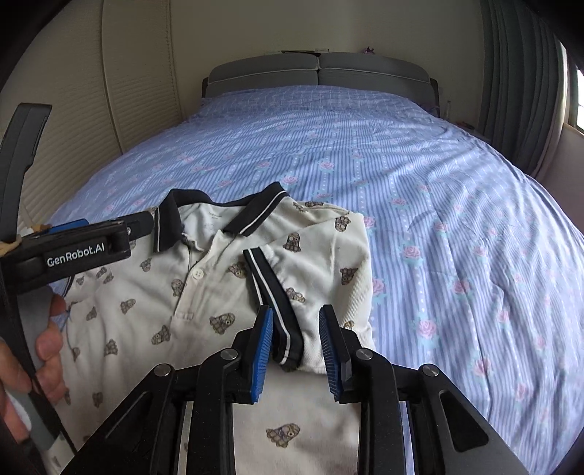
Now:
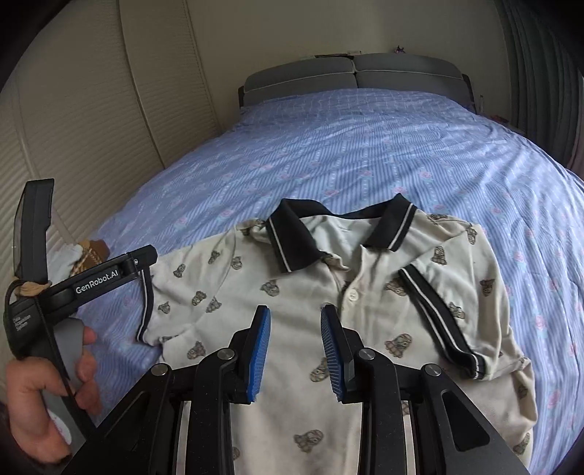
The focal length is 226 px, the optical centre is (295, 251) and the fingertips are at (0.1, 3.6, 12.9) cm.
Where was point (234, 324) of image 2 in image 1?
[118, 294]
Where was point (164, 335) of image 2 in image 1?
[73, 301]
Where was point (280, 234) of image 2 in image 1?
[161, 219]
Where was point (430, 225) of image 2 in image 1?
[295, 212]
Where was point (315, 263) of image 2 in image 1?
[177, 245]
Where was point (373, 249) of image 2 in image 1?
[230, 233]
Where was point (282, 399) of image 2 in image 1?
[130, 356]
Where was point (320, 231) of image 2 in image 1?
[191, 217]
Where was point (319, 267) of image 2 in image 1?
[179, 248]
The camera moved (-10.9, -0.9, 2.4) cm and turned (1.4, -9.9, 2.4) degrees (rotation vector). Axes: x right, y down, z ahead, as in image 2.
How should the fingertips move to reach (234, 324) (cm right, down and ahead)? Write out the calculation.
In image 1: (118, 294)
Lens distortion: too large to triangulate
Estimated depth ≈ 20.4 cm
Right of the camera ≈ -5.8 cm
Down from the camera ≈ 7.0 cm
From the fingertips = (right, down, depth) − fingertips = (-5.8, 7.0, 20.4) − (0.1, 3.6, 12.9) = (-5.9, 3.4, 7.5) cm
Between the fingers? no
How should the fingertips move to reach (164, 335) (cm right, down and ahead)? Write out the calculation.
In image 1: (73, 301)
Lens distortion: too large to triangulate
Estimated depth ≈ 20.0 cm
Right of the camera ≈ -14.0 cm
Down from the camera ≈ 9.0 cm
From the fingertips = (right, down, depth) − fingertips = (-14.0, 9.0, 20.0) − (0.1, 3.6, 12.9) = (-14.1, 5.4, 7.1) cm
Between the fingers? no
